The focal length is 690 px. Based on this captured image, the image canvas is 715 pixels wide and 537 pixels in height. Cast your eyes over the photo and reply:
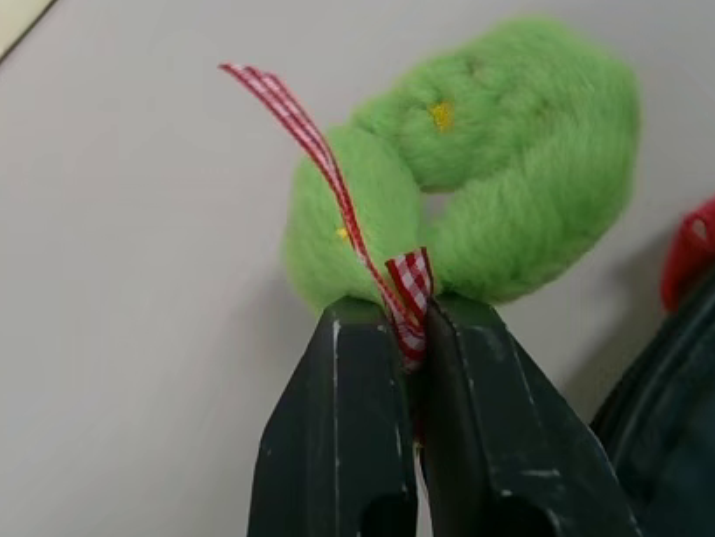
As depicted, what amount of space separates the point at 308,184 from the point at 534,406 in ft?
0.178

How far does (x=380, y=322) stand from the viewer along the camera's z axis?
0.083 meters

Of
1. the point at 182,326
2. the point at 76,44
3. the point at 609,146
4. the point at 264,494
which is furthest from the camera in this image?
the point at 76,44

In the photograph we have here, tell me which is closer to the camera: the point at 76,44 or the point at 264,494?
the point at 264,494

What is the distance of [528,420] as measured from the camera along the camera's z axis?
0.227 ft

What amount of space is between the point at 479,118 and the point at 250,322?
8.5 cm

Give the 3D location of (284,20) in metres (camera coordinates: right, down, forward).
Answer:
(-0.023, -0.078, 0.214)

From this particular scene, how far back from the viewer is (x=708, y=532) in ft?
0.367

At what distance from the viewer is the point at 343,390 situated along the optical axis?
70mm

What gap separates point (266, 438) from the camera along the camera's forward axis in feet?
0.228

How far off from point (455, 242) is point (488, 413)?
0.035 meters

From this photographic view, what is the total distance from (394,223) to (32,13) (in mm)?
244

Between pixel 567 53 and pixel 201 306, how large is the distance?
0.368ft

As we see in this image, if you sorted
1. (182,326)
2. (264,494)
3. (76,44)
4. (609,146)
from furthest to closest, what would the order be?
1. (76,44)
2. (182,326)
3. (609,146)
4. (264,494)

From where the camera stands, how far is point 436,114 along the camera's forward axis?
11.0cm

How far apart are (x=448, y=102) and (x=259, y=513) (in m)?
0.072

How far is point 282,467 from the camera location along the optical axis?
0.065 m

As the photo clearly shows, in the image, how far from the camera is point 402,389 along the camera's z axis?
72 millimetres

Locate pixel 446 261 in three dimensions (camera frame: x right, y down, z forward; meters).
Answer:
(0.012, -0.001, 0.098)

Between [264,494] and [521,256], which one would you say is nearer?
[264,494]

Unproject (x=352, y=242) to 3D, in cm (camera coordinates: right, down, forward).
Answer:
(-0.1, -0.4, 9.9)

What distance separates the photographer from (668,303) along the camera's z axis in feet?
0.413

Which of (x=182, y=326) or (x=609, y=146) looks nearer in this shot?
(x=609, y=146)
